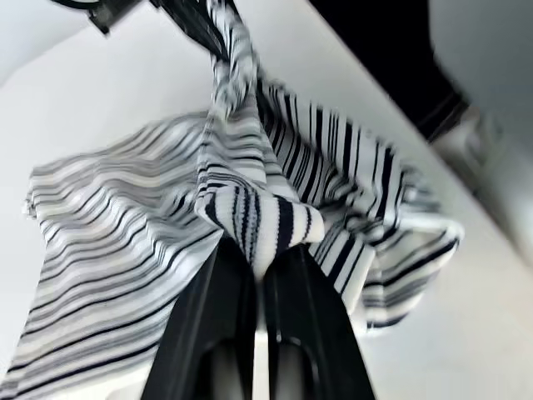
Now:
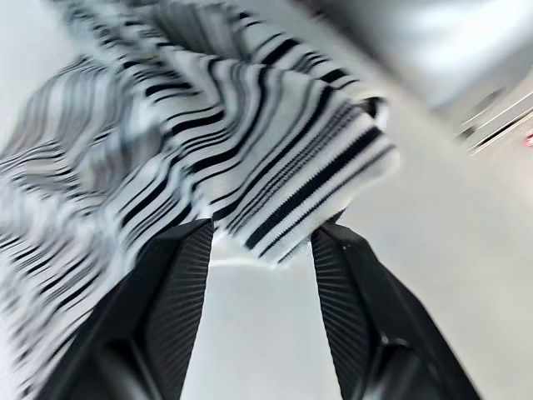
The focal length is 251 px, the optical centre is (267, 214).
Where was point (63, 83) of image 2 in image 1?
[186, 125]
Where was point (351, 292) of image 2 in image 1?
on the gripper
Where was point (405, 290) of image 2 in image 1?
on the gripper
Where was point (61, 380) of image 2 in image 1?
on the gripper
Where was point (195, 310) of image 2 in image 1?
on the gripper
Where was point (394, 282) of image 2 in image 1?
on the gripper
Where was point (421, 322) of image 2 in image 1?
on the gripper
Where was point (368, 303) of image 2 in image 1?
on the gripper
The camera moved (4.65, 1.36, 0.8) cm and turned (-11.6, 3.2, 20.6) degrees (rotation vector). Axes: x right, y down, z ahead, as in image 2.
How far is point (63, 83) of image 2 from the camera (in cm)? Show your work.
Same point in image 1: (186, 125)
Lens distortion: small
Corrected for the turn = (186, 125) rotated by (11.6, -3.2, -20.6) degrees = (124, 103)
Shift in x = 124 - 63 = 61 px
Pixels from centre = 124 - 267 = -143 px
Depth = (focal length * move right - pixels from centre * move ahead) / shift = (251 * 4.65 - (-143) * 0.8) / 61 = (1167.15 - (-114.4)) / 61 = 1281.55 / 61 = 21.0 cm
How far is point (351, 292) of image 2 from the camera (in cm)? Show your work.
Same point in image 1: it moves with the camera, so can't triangulate
Depth ≈ 6.1 cm
